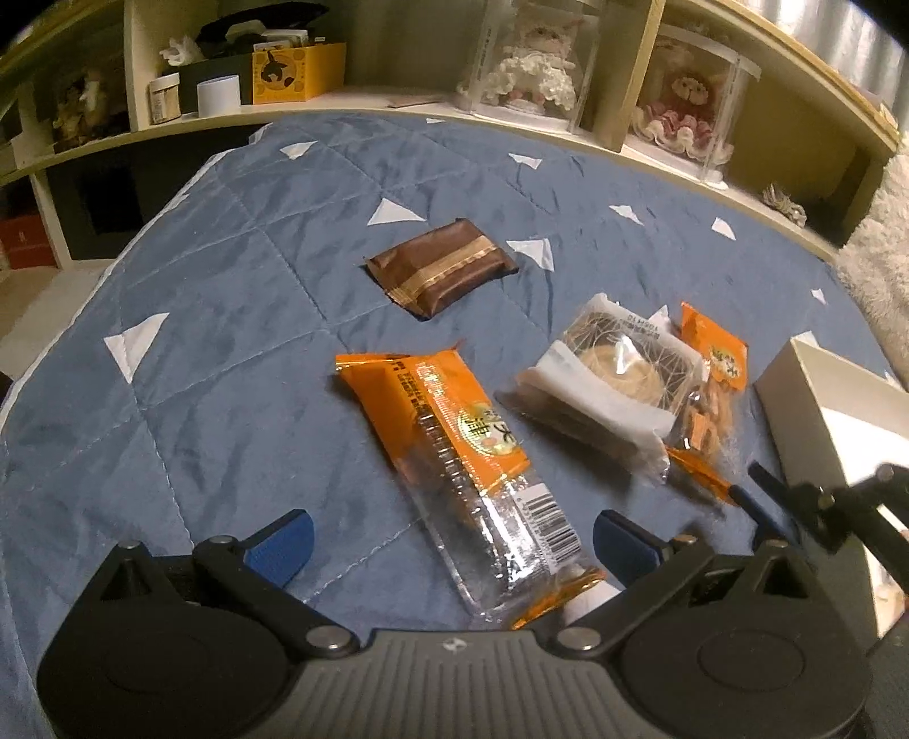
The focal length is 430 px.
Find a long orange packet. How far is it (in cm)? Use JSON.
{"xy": [466, 472], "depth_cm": 14.7}
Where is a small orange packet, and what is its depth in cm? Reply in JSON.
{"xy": [713, 364], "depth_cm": 21.7}
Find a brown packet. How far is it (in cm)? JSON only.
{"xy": [443, 268], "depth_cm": 23.1}
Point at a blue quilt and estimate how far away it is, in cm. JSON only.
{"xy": [228, 353], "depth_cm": 17.7}
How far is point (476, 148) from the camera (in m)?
0.358
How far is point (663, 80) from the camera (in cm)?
41.5
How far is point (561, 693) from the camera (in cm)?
4.6
